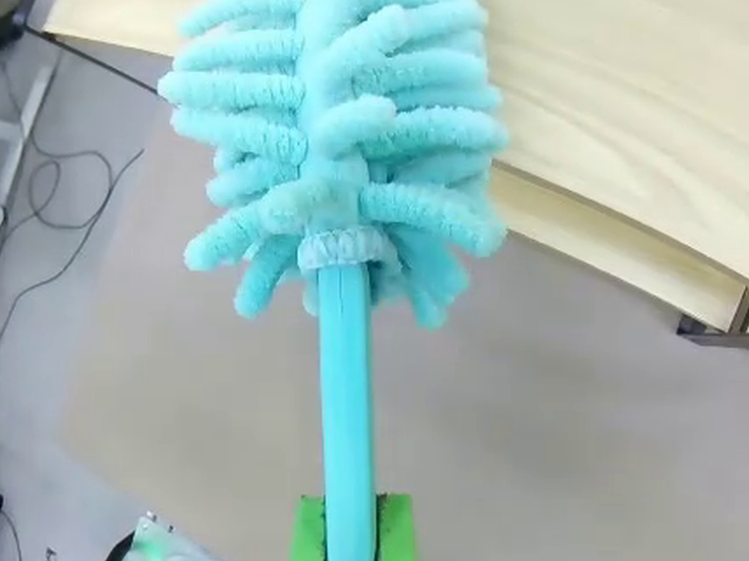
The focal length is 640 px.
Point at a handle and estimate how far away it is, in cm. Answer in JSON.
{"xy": [347, 409], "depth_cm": 12.9}
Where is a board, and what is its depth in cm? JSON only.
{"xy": [693, 110], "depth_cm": 19.0}
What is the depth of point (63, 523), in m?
1.872
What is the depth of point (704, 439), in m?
0.501
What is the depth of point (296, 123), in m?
0.126
